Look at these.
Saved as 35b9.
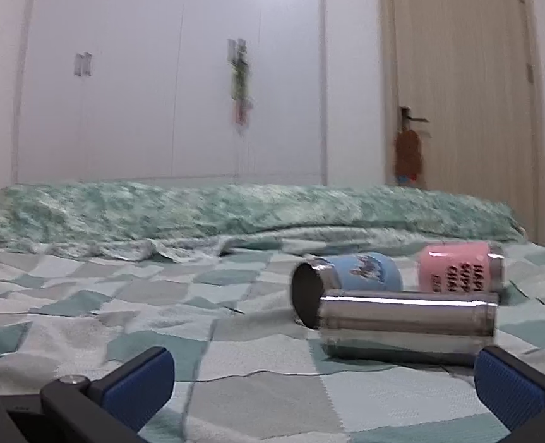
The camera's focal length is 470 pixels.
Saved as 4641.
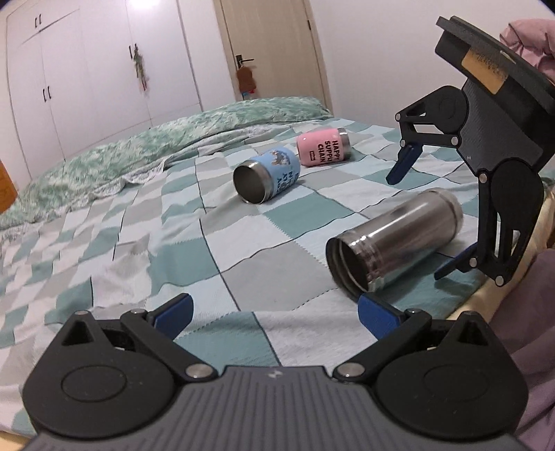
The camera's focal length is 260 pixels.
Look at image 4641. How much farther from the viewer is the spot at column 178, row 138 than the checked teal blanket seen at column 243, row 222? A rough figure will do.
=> 0.5 metres.
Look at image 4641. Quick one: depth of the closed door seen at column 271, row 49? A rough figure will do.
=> 1.9 metres.
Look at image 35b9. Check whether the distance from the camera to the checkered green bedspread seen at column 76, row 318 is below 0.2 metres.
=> No.
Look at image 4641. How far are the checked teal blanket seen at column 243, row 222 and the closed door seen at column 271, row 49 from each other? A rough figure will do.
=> 2.2 metres.
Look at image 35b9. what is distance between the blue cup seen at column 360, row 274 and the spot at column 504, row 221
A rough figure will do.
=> 0.9 metres.
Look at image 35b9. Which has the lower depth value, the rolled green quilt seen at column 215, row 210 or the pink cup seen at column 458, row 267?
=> The pink cup.
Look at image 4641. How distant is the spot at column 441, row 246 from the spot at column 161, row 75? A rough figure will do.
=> 2.2 metres.
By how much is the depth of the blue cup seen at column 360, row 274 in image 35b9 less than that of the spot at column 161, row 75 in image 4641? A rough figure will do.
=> 1.2 metres.
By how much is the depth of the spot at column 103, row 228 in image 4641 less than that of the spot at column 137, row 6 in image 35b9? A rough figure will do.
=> 1.8 metres.
